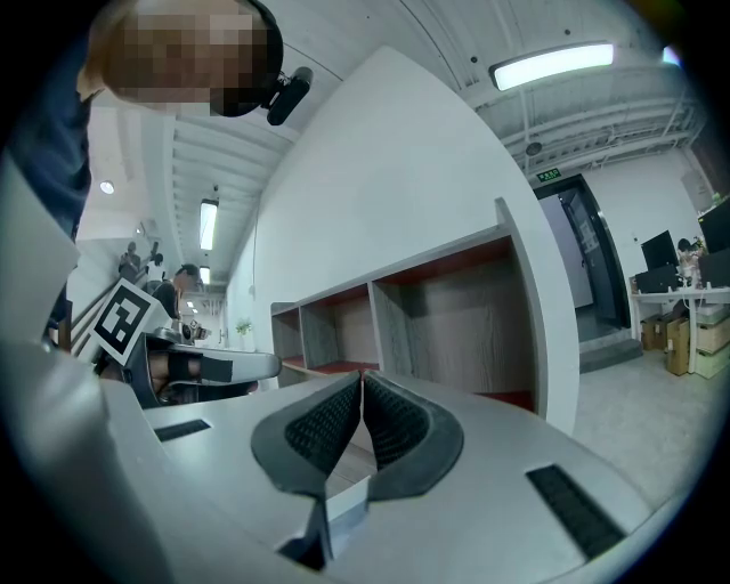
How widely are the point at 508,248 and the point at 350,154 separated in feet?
2.277

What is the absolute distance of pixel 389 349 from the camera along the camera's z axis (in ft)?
1.064

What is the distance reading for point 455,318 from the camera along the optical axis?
337mm

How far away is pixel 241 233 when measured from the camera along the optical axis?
2352 millimetres

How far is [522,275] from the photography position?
176 mm

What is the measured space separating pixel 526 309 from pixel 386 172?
0.518 meters

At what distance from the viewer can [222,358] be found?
0.112 metres

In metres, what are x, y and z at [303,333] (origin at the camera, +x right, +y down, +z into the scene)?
(-0.197, 0.142, 0.518)

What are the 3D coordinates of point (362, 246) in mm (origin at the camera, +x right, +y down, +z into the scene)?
(-14, -133, 538)

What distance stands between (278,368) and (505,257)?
388mm

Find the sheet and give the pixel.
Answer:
[346, 509]

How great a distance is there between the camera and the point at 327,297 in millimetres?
441

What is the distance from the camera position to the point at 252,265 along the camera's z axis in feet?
5.296

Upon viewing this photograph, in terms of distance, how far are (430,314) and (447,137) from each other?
1.536ft

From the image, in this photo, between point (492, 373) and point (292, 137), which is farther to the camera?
point (292, 137)

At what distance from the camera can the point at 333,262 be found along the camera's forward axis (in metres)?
0.636

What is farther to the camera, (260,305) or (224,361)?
(260,305)

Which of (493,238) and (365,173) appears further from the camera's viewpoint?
(365,173)
